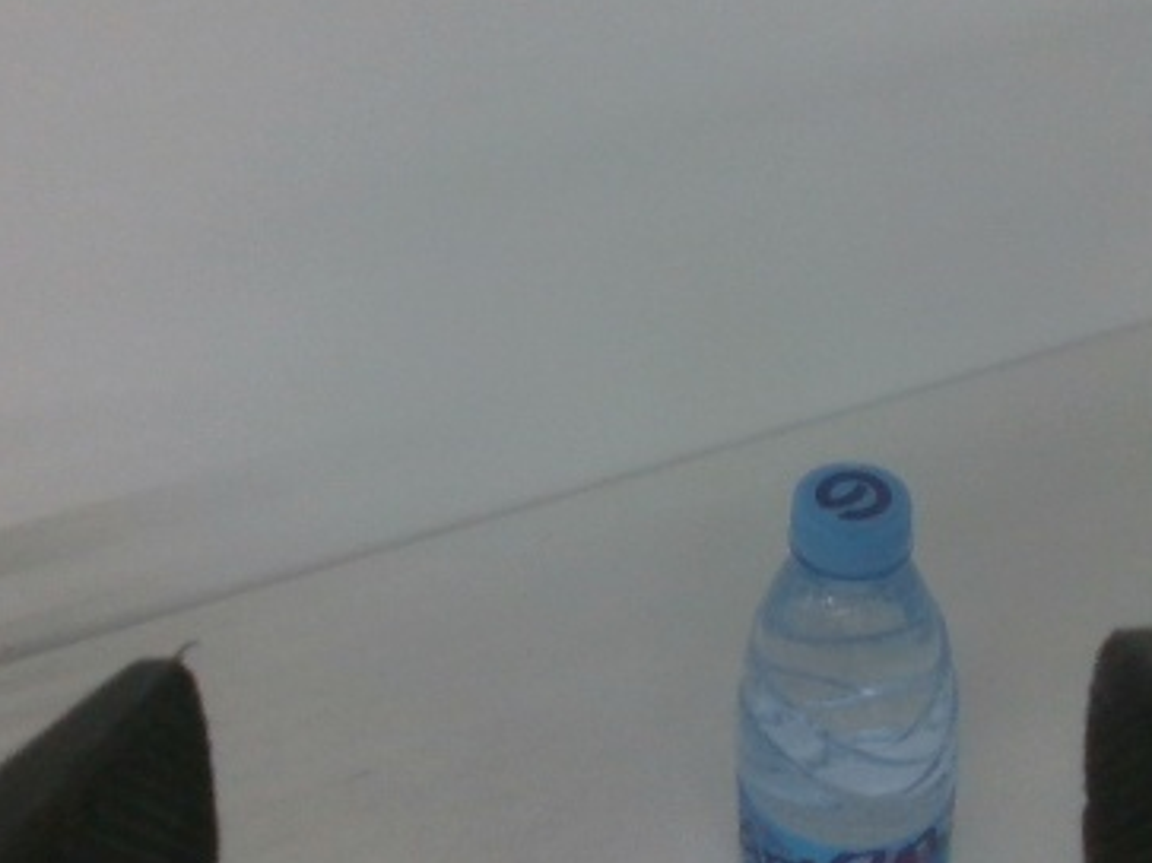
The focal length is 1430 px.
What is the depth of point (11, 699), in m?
0.58
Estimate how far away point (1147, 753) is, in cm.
10.6
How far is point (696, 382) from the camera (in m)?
0.64
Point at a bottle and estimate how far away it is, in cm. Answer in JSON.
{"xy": [845, 696], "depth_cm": 37.9}
